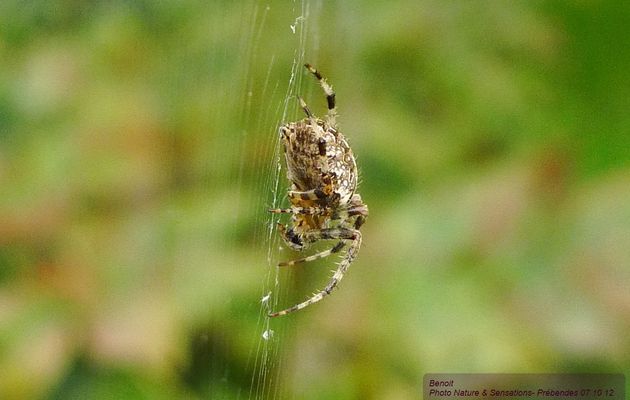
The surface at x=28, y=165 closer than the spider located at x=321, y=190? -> No
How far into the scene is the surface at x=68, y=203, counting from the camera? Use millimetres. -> 159 millimetres
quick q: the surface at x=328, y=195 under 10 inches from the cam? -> Yes
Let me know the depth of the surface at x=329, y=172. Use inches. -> 5.1 inches
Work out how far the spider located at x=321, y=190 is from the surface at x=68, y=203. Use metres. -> 0.047 metres
